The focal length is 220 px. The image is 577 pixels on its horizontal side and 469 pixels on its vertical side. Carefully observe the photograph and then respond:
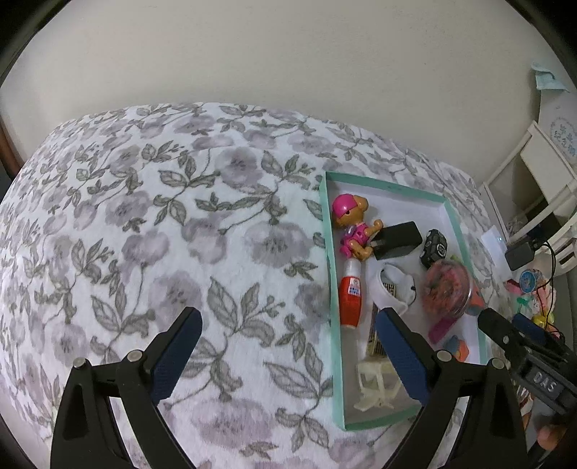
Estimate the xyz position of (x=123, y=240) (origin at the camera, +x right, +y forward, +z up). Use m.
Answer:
(-0.203, 0.220, 0.010)

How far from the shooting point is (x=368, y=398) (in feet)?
0.57

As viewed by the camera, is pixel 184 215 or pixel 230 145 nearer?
pixel 184 215

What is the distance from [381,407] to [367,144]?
0.42 meters

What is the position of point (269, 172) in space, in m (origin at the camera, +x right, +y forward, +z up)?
(-0.025, 0.296, 0.105)

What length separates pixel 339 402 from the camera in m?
0.16

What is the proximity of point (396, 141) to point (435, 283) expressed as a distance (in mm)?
341

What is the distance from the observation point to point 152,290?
0.20 meters

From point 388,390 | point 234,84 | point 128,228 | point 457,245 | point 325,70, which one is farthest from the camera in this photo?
point 234,84

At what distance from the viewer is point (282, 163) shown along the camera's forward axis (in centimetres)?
30.5

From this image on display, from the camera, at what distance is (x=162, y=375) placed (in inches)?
2.48

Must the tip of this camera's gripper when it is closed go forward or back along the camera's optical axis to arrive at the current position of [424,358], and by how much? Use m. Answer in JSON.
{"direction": "back", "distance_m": 0.066}

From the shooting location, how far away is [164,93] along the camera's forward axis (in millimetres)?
359

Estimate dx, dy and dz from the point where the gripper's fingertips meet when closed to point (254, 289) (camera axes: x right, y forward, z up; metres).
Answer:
(-0.033, 0.092, -0.008)

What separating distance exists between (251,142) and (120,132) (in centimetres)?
28.9

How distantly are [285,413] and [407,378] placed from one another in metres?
0.15

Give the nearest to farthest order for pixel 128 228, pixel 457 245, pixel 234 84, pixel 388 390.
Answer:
pixel 388 390
pixel 128 228
pixel 457 245
pixel 234 84

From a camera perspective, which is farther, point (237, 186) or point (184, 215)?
point (237, 186)

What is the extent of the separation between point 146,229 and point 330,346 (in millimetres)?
250

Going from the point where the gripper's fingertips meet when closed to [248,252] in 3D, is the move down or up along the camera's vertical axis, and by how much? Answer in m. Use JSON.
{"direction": "up", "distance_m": 0.030}

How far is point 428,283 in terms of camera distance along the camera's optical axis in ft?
0.75

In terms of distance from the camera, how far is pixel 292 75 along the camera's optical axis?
0.34m

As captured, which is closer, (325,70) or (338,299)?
(338,299)

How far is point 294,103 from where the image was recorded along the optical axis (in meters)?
0.39

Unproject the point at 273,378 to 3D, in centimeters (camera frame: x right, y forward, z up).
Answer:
(-1.4, 18.4, -12.4)

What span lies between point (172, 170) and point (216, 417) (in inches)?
12.35

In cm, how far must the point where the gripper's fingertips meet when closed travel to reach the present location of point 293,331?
9.2
